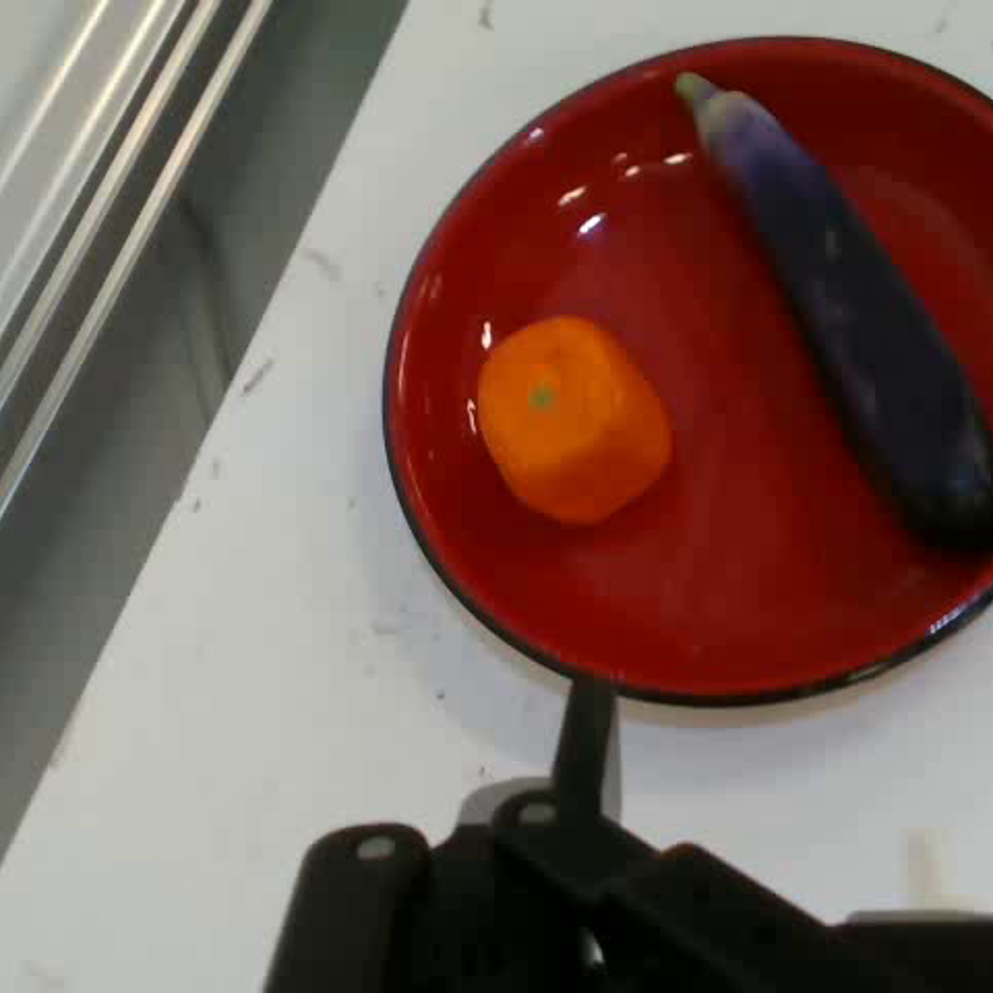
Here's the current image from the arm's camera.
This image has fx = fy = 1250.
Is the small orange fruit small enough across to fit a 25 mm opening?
nope

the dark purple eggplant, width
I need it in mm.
about 37 mm

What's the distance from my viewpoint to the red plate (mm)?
about 420 mm

